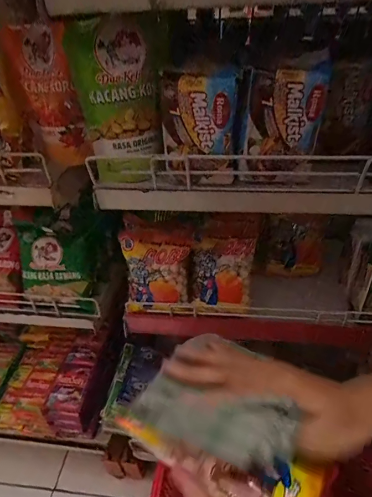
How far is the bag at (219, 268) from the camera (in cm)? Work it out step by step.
Endpoints: (223, 239), (223, 306)
True span: about 10.8 cm
Apparent span = 306 - 239 = 67 px
Focal length: about 330 px
Depth = focal length * true span / apparent span = 330 * 10.8 / 67 = 53.2 cm
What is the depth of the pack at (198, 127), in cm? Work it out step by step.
Endpoints: (198, 75), (198, 185)
True span: about 11.5 cm
Apparent span = 185 - 75 = 110 px
Depth = focal length * true span / apparent span = 330 * 11.5 / 110 = 34.5 cm
